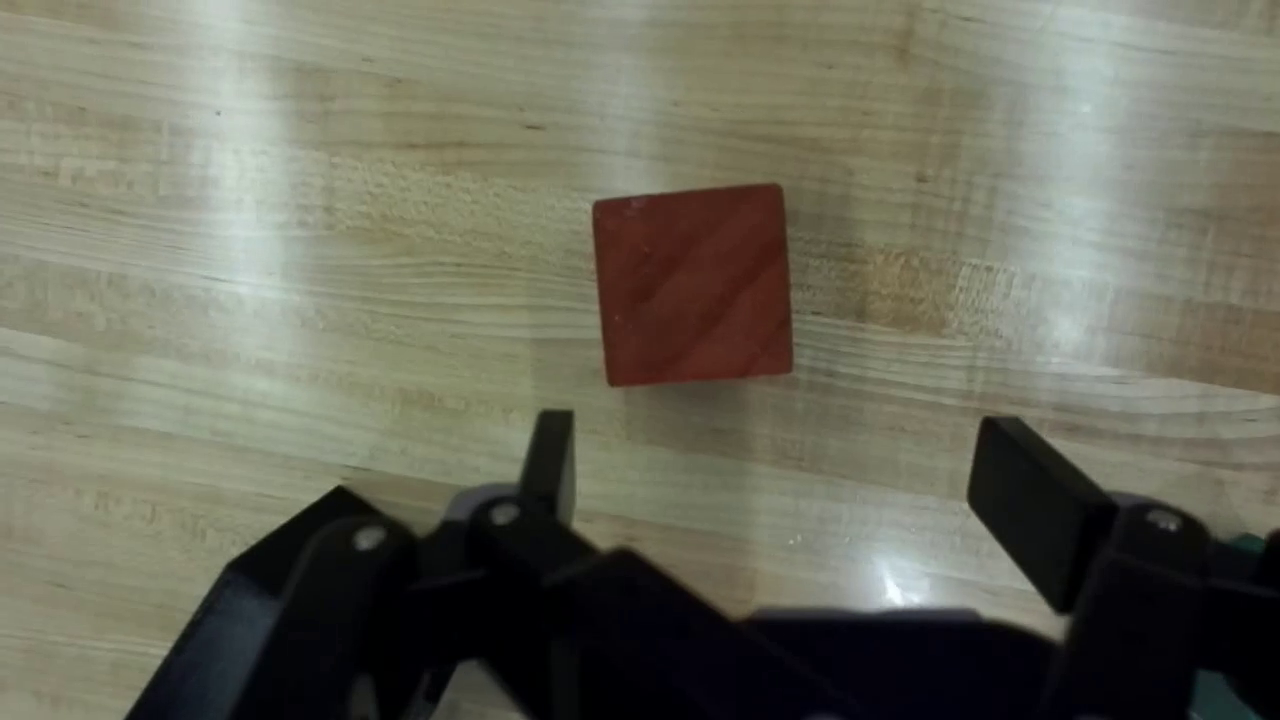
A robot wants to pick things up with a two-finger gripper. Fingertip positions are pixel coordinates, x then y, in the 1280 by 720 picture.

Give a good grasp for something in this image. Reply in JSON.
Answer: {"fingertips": [[571, 295], [815, 274]]}

